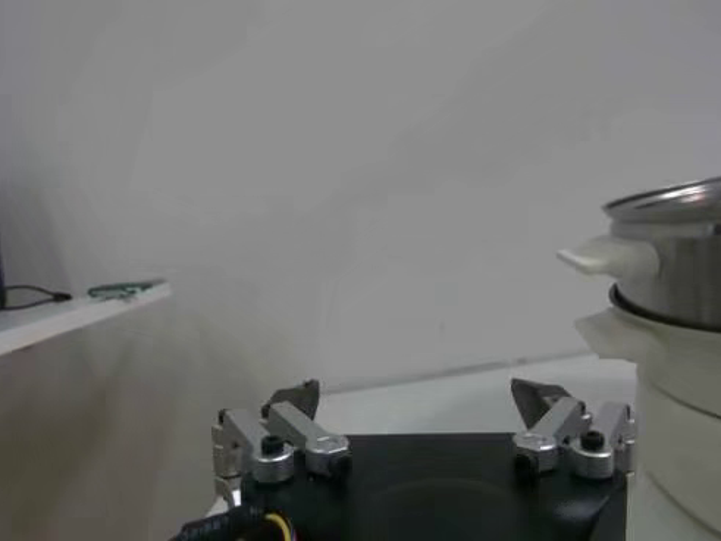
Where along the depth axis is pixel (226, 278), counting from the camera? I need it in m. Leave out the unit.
0.739
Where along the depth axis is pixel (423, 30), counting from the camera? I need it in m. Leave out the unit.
0.637
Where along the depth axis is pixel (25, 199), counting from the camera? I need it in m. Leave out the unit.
0.781
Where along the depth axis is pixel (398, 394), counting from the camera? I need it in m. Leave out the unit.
0.655
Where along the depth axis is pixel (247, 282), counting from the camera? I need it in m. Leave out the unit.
0.734
